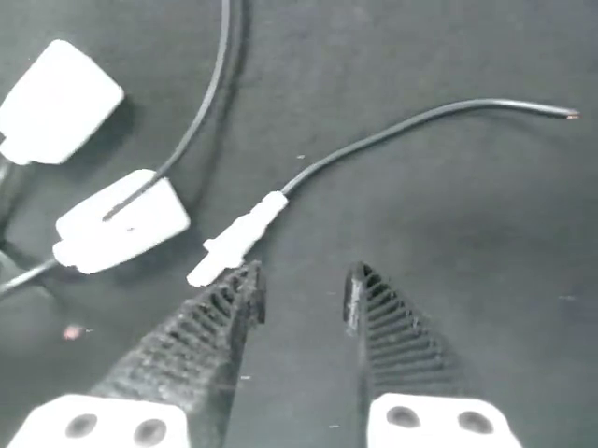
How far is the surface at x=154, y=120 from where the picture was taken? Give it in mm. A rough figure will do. 197
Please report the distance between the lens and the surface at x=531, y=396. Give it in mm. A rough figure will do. 183
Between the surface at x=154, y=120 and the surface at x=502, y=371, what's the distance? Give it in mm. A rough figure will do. 191
